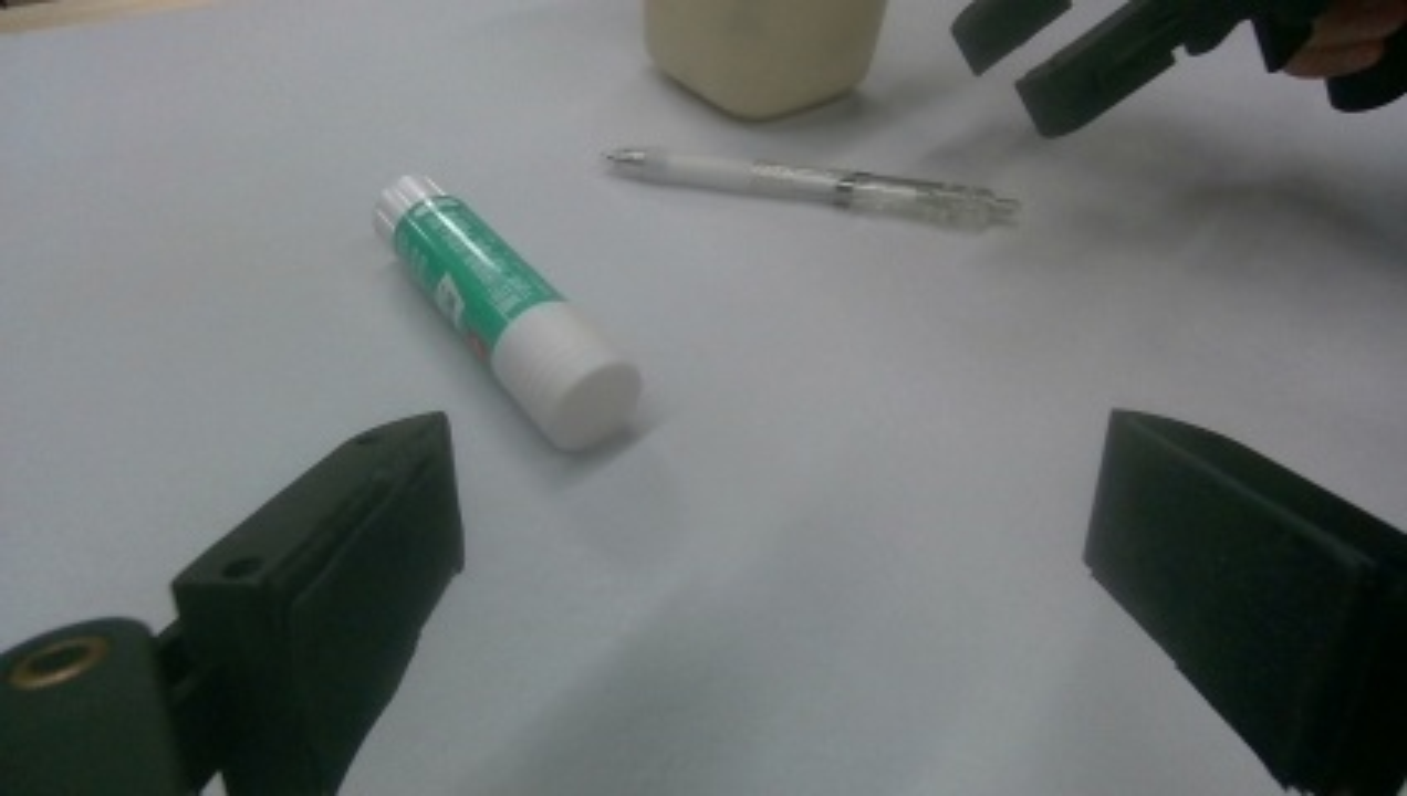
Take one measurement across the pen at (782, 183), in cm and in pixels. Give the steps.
Actual size ≈ 15.0 cm
Opposite edges: (607, 161), (1012, 213)
Apparent size = √((1012 − 607)² + (213 − 161)²) = 408 px
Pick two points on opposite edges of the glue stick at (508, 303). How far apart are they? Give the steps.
Actual size ≈ 2.3 cm
Opposite edges: (468, 344), (536, 276)
Apparent size = √((536 − 468)² + (344 − 276)²) = 96 px
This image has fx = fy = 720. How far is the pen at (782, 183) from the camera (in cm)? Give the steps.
Distance from the camera = focal length × actual size ÷ apparent size = 720 × 15.0 ÷ 408 = 26.5 cm
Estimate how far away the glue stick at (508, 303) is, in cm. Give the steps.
Distance from the camera = focal length × actual size ÷ apparent size = 720 × 2.3 ÷ 96 = 17.2 cm
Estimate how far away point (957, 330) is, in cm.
21.6
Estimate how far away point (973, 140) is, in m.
0.300
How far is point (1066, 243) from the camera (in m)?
0.252
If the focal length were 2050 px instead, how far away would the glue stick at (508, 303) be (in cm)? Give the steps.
Distance from the camera = focal length × actual size ÷ apparent size = 2050 × 2.3 ÷ 96 = 49.1 cm
